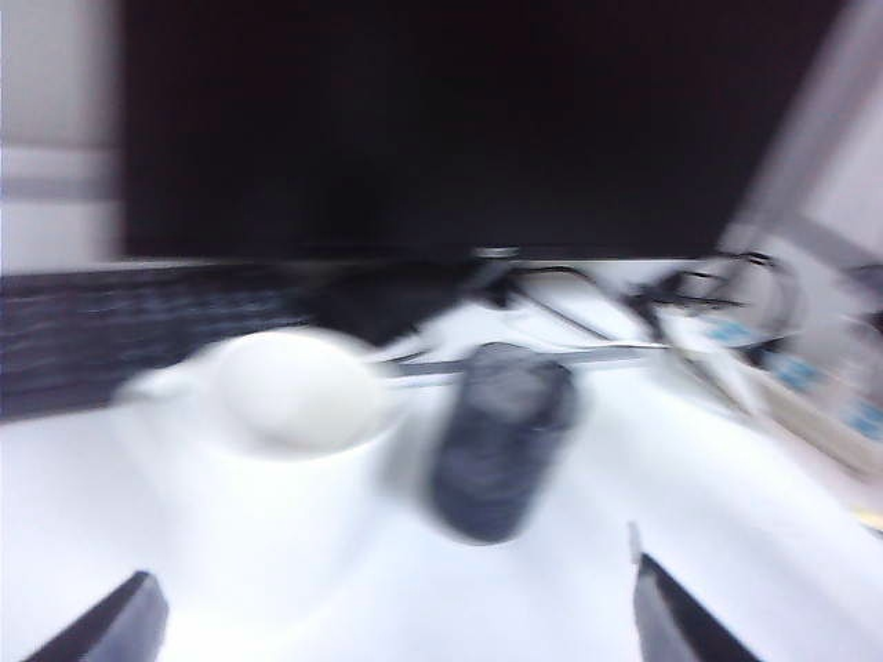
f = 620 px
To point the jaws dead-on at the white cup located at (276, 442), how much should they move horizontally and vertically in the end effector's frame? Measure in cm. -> 8.2 left, 12.4 down
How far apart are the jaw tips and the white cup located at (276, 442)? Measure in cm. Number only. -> 23.8
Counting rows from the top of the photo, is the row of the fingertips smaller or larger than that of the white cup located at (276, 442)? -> larger
